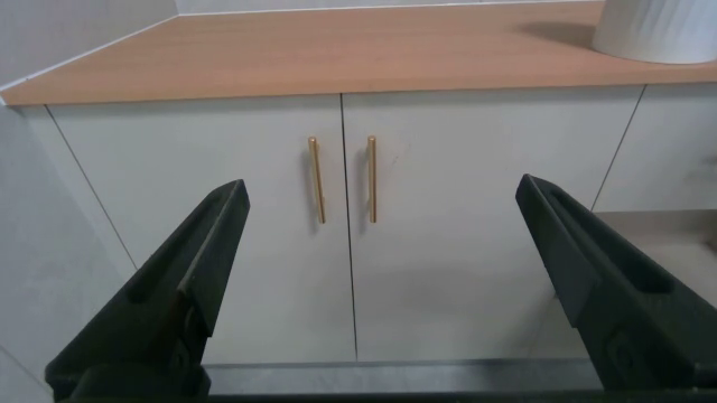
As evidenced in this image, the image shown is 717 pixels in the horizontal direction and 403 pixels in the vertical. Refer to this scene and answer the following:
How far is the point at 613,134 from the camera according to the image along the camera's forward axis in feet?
1.676

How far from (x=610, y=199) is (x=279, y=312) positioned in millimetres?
630

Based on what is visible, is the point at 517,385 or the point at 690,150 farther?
the point at 517,385

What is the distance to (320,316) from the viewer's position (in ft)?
2.470

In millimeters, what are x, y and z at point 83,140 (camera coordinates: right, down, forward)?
(-387, -91, 507)

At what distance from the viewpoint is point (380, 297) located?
72.0 cm

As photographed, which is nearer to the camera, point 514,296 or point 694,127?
point 694,127

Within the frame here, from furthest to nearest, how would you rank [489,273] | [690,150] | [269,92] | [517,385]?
[517,385] → [489,273] → [690,150] → [269,92]

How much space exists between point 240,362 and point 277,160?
0.568 metres

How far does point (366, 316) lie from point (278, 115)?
0.458 metres

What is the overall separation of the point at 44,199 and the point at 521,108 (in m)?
0.681

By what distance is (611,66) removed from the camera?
0.464 meters

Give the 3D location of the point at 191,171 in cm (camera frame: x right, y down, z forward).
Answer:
(-24.7, -4.9, 53.6)

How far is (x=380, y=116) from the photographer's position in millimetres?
486

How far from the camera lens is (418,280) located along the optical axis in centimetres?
69.1

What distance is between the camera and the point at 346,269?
2.195ft

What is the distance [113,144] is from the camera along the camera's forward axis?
1.672 ft

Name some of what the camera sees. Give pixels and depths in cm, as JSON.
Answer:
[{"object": "cabinet doors", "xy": [347, 202], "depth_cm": 57.4}]
